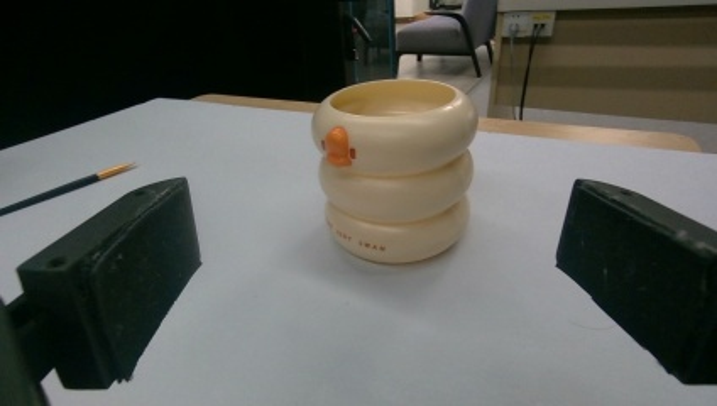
Is a rightward move in the image the correct choice for getting from the cup @ [394, 170] to the pencil @ [63, 188]? Return JSON.
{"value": "no"}
To pass between the pencil @ [63, 188] and the cup @ [394, 170] without going around either, which side of the cup @ [394, 170] should the fingers skim past, left or right? Return JSON.
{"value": "left"}
If a robot cleared objects in order of distance from the camera, nearest first, would the cup @ [394, 170] be cleared before the office chair @ [443, 34]? Return JSON.
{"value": "yes"}
If the gripper traveled in a straight line from the camera to each object, which trip would be longer, the cup @ [394, 170] or the pencil @ [63, 188]? Return JSON.
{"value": "the pencil"}
With equal real widths, which would appear narrower in the image: the pencil @ [63, 188] or the office chair @ [443, 34]? Return JSON.
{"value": "the office chair"}
